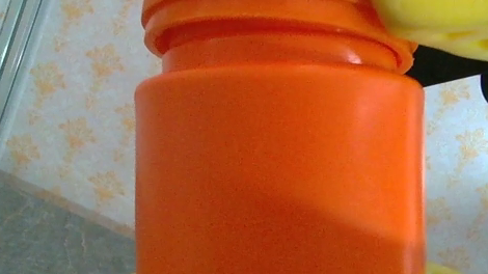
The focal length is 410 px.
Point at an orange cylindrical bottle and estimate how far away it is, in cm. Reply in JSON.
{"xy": [279, 220], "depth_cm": 5.4}
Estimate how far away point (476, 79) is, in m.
0.62
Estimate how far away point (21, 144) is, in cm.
64.6
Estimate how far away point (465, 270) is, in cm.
67.7
